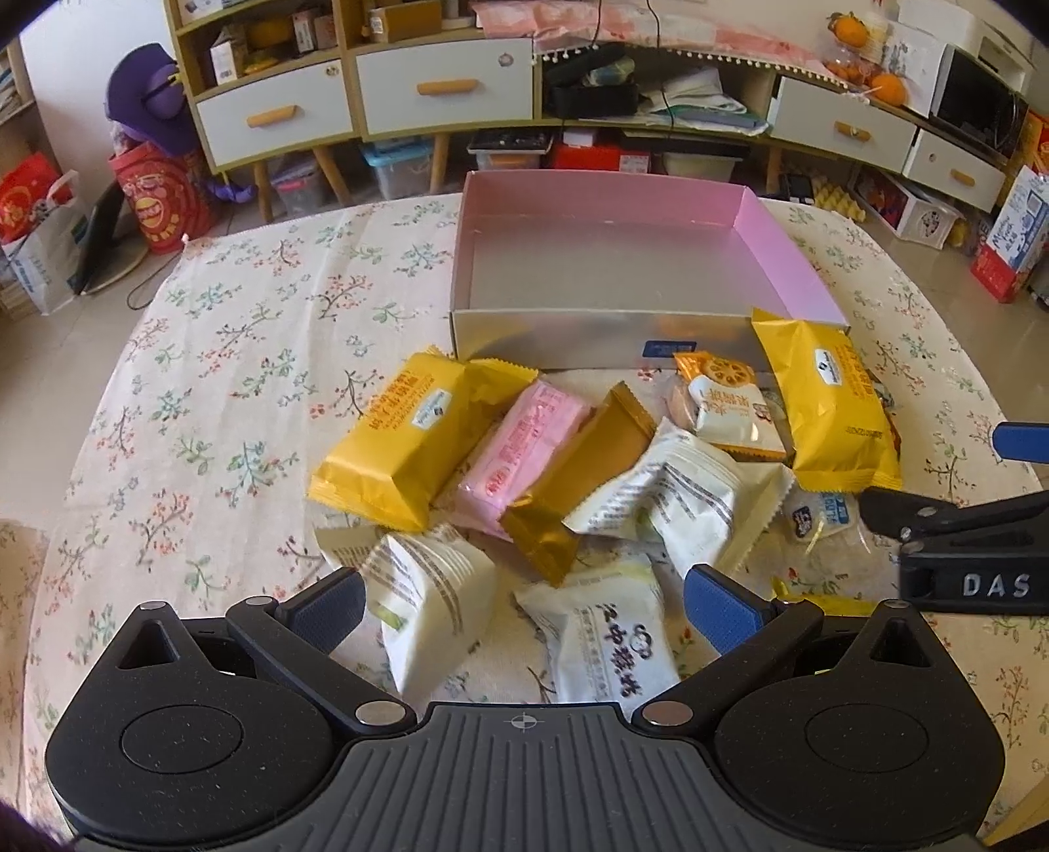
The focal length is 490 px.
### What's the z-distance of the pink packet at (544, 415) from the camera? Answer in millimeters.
Approximately 242 mm.

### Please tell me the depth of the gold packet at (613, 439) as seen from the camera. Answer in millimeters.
Approximately 239 mm.

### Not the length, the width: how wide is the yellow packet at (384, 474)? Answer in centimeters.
Approximately 5.4 cm.

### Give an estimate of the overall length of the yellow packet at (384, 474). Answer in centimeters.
Approximately 9.2 cm.

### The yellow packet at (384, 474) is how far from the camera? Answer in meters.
Approximately 0.210 m.

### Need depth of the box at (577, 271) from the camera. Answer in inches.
Approximately 13.7 in.

